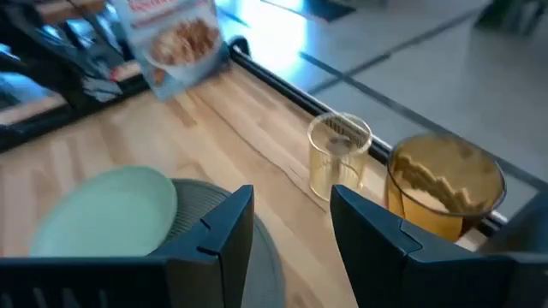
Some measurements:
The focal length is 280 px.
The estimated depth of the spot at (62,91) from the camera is 58.9 centimeters.
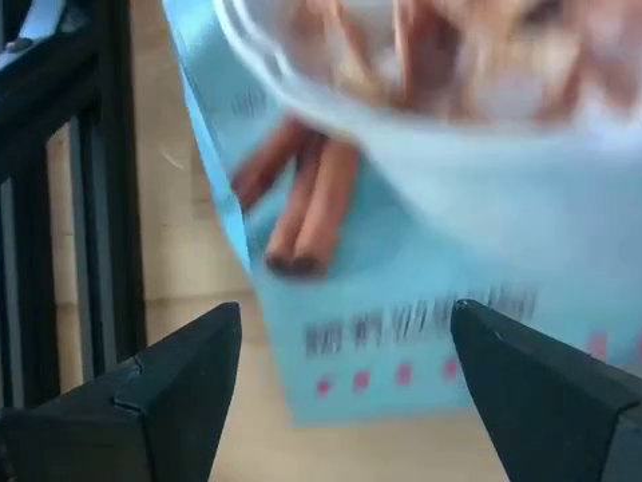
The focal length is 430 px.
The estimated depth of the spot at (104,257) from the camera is 18.5 centimeters.
